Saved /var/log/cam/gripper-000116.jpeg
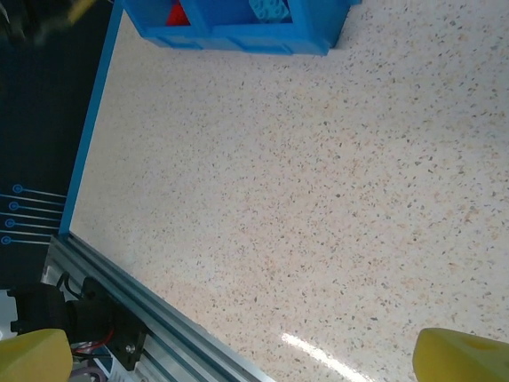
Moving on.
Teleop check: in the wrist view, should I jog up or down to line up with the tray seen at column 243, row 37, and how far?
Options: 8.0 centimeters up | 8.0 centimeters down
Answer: 8.0 centimeters up
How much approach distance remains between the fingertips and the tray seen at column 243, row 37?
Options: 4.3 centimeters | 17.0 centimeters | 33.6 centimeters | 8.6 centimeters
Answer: 33.6 centimeters
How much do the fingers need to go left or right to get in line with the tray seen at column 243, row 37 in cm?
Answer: 0.5 centimeters right.
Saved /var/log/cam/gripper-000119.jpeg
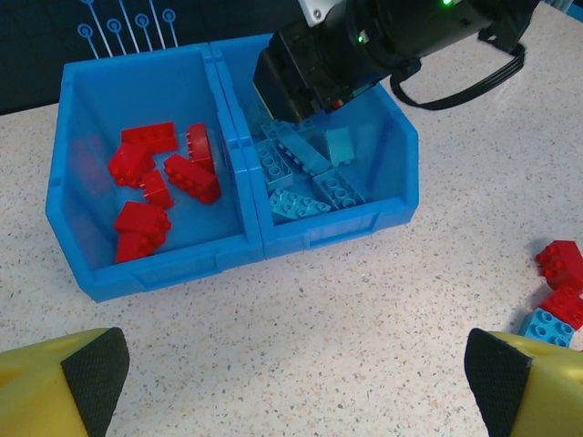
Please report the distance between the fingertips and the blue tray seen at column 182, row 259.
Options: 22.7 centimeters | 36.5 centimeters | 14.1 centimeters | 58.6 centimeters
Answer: 22.7 centimeters
